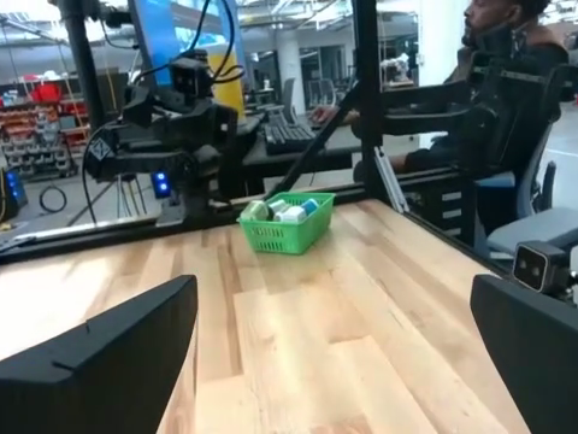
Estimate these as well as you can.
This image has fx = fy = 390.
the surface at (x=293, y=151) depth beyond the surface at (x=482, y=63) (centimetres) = 25
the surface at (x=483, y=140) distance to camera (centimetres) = 82
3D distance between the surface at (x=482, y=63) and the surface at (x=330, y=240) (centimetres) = 52
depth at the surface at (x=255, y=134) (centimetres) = 121
